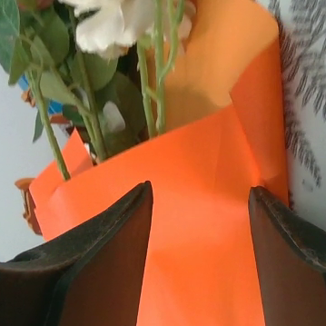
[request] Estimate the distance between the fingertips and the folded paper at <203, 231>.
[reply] Looks like 2.9 cm.
